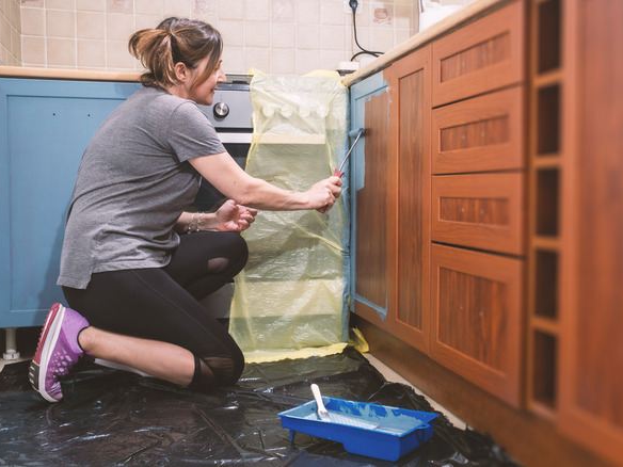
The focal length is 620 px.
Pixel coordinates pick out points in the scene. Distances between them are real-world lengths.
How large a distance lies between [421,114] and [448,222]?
12.2 inches

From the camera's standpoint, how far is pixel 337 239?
2.09 meters

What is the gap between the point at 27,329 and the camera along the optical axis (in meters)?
2.21

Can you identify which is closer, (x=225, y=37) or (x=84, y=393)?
(x=84, y=393)

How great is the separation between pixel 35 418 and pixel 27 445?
0.57 feet

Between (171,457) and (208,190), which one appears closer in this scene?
(171,457)

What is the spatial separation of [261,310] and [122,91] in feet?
2.80

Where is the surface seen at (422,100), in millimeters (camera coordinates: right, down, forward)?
(274, -326, 1503)

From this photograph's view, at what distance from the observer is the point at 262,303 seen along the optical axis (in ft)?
6.71

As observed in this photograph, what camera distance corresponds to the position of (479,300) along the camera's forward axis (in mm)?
1215

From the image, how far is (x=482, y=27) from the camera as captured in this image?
118 cm

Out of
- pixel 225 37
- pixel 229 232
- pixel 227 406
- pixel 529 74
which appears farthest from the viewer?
pixel 225 37

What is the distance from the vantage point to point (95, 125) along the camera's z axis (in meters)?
2.04

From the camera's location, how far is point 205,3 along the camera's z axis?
2625 millimetres

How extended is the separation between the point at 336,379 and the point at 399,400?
0.83 feet

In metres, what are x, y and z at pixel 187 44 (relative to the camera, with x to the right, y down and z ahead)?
(-0.33, -0.50, 1.66)

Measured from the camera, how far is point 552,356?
1002mm

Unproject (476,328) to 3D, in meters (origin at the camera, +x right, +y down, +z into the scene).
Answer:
(0.33, 0.19, 1.23)

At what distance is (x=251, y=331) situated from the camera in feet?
6.65

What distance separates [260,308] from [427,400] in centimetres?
69

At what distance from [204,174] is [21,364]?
3.02 feet

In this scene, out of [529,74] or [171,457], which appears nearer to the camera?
[529,74]

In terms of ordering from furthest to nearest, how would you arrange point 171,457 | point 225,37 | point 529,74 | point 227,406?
point 225,37
point 227,406
point 171,457
point 529,74
